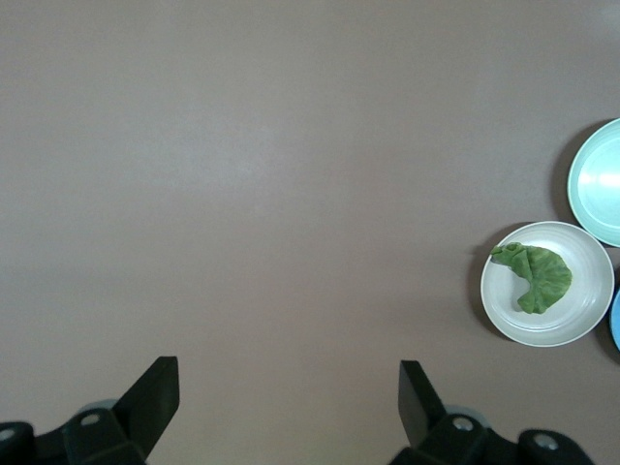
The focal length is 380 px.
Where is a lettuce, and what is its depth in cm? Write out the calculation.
Position in the image: (536, 275)
Endpoints: (517, 242), (554, 303)
Size in pixels = √((554 - 517)² + (303 - 242)²) = 71 px
Real size ≈ 11.2 cm
Depth = focal length × real size / size in pixels = 380 × 11.2 / 71 = 59.9 cm
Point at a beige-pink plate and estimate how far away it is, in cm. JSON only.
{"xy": [573, 325], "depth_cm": 58.5}
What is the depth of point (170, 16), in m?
0.60
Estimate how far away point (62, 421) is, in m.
0.69
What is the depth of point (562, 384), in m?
0.61
